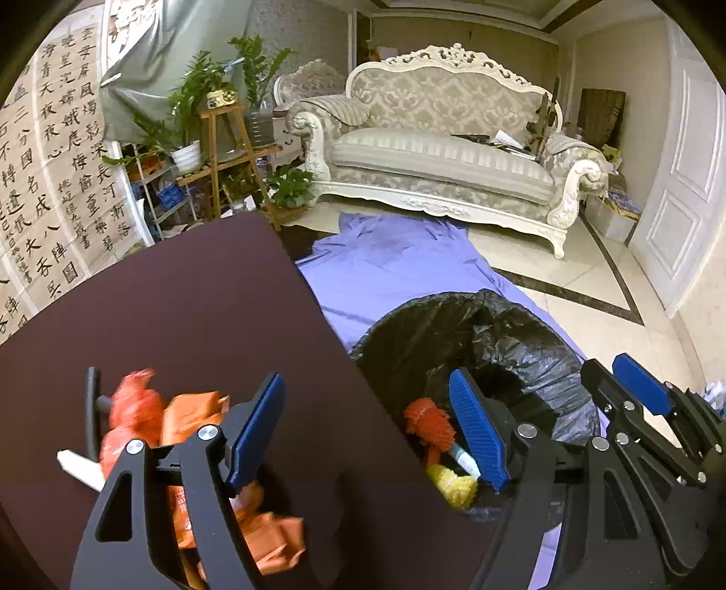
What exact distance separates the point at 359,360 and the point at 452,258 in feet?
3.800

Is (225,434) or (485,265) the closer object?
(225,434)

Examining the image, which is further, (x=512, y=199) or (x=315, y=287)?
(x=512, y=199)

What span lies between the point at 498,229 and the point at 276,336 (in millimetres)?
1663

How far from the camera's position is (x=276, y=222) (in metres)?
1.471

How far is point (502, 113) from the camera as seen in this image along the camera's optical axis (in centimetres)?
139.9

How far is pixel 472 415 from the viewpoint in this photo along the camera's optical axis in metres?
0.087

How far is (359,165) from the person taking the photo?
1421 mm

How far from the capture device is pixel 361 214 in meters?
1.588

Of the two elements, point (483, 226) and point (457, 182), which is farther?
point (483, 226)

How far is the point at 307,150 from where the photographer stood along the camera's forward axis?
1483 millimetres

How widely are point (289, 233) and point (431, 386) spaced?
1314 mm

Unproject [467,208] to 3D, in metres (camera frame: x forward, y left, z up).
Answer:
(1.384, -0.550, 0.533)

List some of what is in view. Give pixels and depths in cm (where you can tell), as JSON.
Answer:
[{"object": "dark table", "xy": [181, 317], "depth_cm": 19.8}, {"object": "thin black stick", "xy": [92, 408]}, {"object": "white strip", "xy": [79, 469]}]

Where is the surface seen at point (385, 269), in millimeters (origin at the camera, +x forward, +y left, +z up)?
(1225, -80, 159)

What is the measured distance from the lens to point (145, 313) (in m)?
0.200

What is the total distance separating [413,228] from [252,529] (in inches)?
59.54

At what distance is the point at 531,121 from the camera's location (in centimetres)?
134.1
